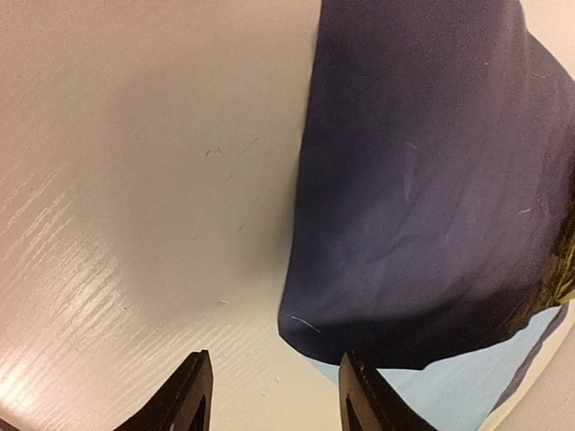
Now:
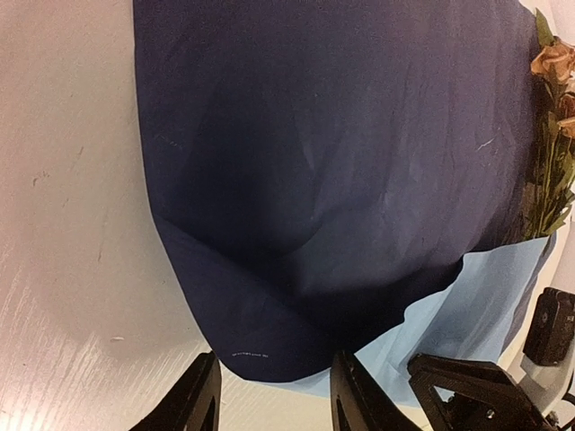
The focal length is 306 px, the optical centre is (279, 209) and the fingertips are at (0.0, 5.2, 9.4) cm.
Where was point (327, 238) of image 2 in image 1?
[399, 258]
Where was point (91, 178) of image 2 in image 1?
[256, 165]
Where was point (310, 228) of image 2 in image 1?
[391, 247]
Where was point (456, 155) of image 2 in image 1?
[502, 215]
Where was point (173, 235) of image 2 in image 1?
[302, 228]
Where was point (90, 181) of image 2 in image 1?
[254, 167]
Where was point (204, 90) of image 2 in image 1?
[352, 125]
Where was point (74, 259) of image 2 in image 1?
[217, 225]
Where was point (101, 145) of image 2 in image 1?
[270, 143]
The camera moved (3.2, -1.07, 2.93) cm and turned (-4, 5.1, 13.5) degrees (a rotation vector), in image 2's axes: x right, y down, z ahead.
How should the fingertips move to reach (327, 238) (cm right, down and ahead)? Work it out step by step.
In image 1: (399, 258)
Lens distortion: too large to triangulate
Depth ≈ 12.5 cm
Right of the camera = (x - centre x) × depth / focal length = (327 - 279) × 12.5 / 306 = 2.0 cm
Down from the camera = (y - centre y) × depth / focal length = (238 - 209) × 12.5 / 306 = 1.2 cm
Offset = (right, down, depth) - fingertips = (2.0, 1.2, 12.5) - (0.0, 5.2, 9.4) = (2.0, -4.0, 3.1) cm
Would the fingertips close on that exact spot? no
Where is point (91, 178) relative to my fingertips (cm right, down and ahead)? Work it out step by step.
In image 1: (256, 165)
Lens distortion: too large to triangulate
Depth ≈ 7.6 cm
Right of the camera ≈ -5.4 cm
Down from the camera ≈ -0.9 cm
Offset = (right, down, depth) - fingertips = (-5.4, -0.9, 7.6) - (0.0, 5.2, 9.4) = (-5.4, -6.1, -1.8) cm
Would the fingertips close on that exact spot? no
